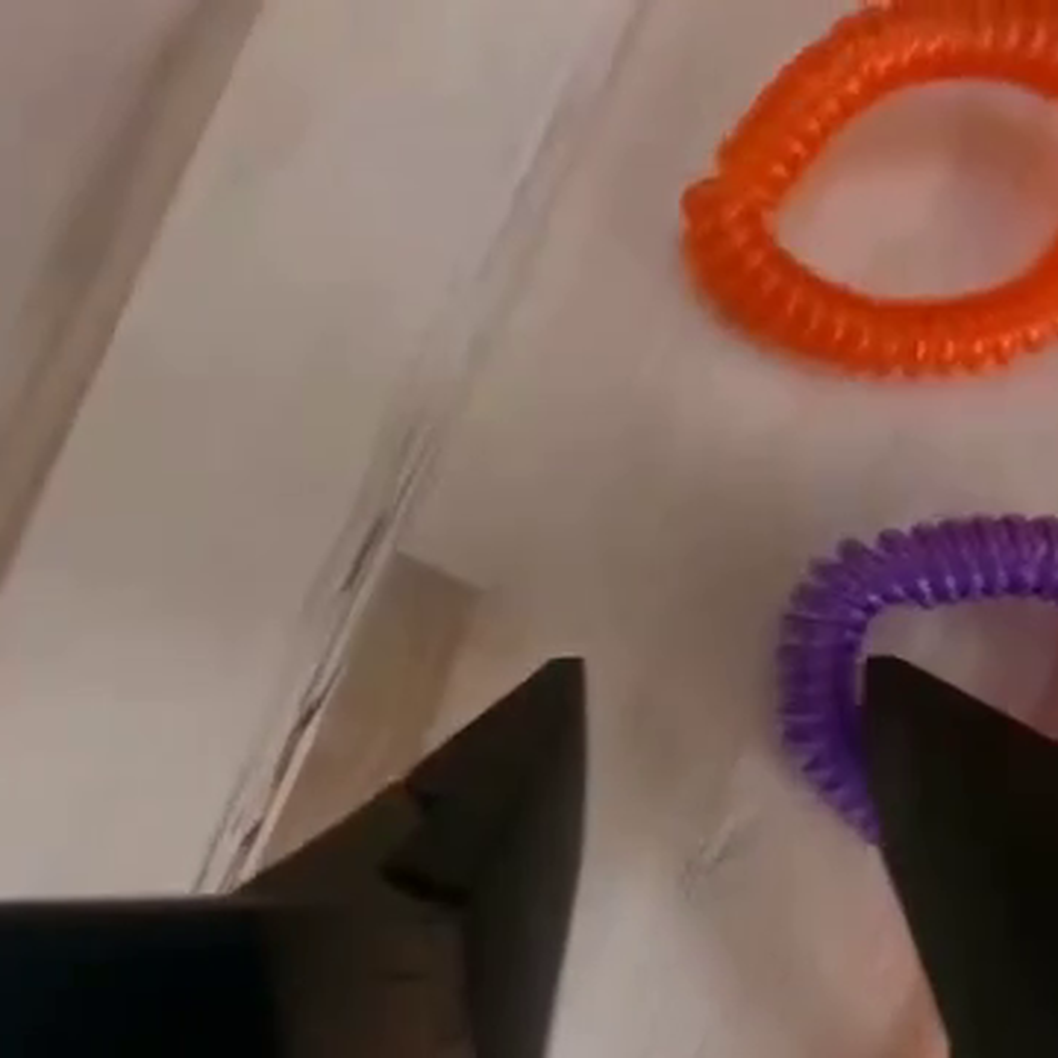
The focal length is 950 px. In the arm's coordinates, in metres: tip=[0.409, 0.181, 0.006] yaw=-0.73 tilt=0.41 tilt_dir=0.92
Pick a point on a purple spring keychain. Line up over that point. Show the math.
Purple spring keychain: at (941, 562)
Where the gripper would land: (735, 681)
Error right in the image ~ 0.023 m
Error up in the image ~ 0.015 m
Image right, in the arm's axes = (cos(yaw), sin(yaw)) = (cos(-0.73), sin(-0.73)) = (0.745, -0.667)
Image up, in the arm's axes = (-sin(yaw), cos(yaw)) = (0.667, 0.745)
Move = error right * image right + error up * image up = 0.023 * (0.745, -0.667) + 0.015 * (0.667, 0.745) = (0.027, -0.004) m
Goal = tip + move = (0.409, 0.181) + (0.027, -0.004) = (0.436, 0.177) m
Length of the move = sqrt(0.027**2 + (-0.004)**2) = 0.027 m
Already lined up (within 0.02 m)? 0.027 >= 0.02, so no
